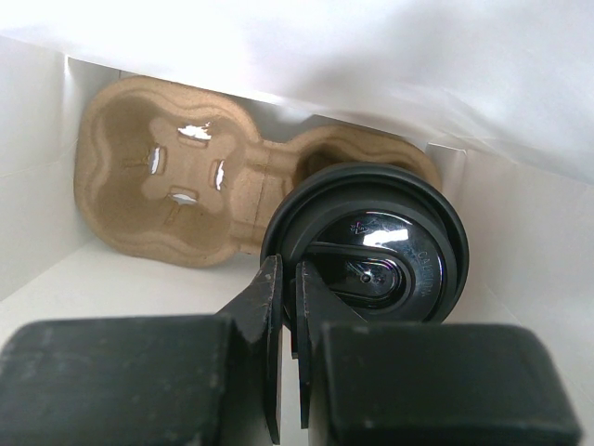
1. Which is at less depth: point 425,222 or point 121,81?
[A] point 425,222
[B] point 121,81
A
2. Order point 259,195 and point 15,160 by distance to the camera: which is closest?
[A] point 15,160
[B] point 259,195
A
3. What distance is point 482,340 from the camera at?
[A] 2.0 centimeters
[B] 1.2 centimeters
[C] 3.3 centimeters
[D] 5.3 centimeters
C
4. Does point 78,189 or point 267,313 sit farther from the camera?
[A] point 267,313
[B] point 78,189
B
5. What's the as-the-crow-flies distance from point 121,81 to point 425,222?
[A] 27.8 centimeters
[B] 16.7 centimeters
B
